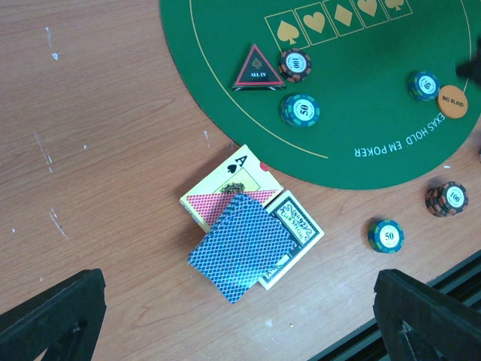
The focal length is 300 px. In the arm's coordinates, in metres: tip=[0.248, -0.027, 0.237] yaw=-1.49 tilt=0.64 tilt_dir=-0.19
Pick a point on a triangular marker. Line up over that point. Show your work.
Triangular marker: pixel (258, 74)
Where the gripper would land: (200, 253)
Error right in the image ~ 0.065 m
Error up in the image ~ 0.204 m
Image right, in the arm's axes = (cos(yaw), sin(yaw)) = (cos(-1.49), sin(-1.49)) = (0.081, -0.997)
Image up, in the arm's axes = (-sin(yaw), cos(yaw)) = (0.997, 0.081)
Move = error right * image right + error up * image up = 0.065 * (0.081, -0.997) + 0.204 * (0.997, 0.081) = (0.209, -0.048) m
New position = tip + move = (0.248, -0.027) + (0.209, -0.048) = (0.457, -0.075) m
Distance to move = sqrt(0.209**2 + (-0.048)**2) = 0.214 m
Lined up already (within 0.02 m)? 0.214 >= 0.02, so no
